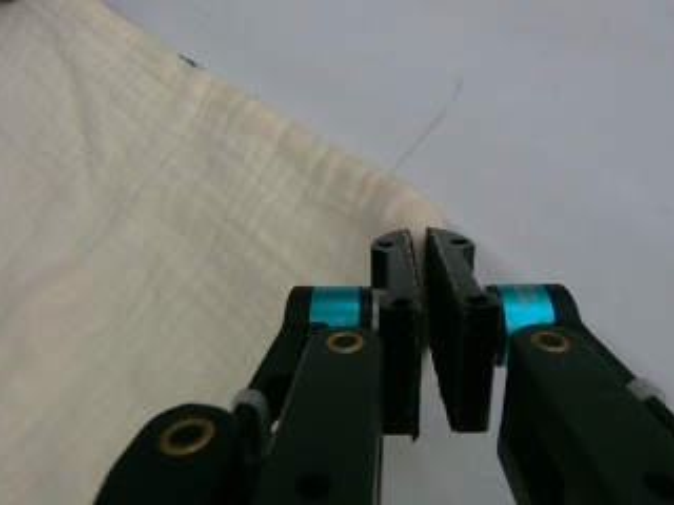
Q: What is the distance between the camera and the cloth near (83, 261) in cm?
A: Approximately 19.1 cm.
Q: From the camera's point of view, is the spot at pixel (1, 125) or the spot at pixel (418, 22) farther away?
A: The spot at pixel (1, 125) is the farther one.
Q: Estimate how far from the lens the spot at pixel (422, 451) is. Report lengths in cm.
A: I'd say 12.4 cm.
Q: Which one is less deep in the scene, the spot at pixel (407, 293) or the spot at pixel (628, 112)?
A: The spot at pixel (407, 293) is nearer.
Q: Distance of the spot at pixel (458, 72) from the lens in cm?
A: It's 18.4 cm away.
Q: How far back from the lens is the spot at pixel (466, 47) in cm?
A: 18.9 cm, roughly.
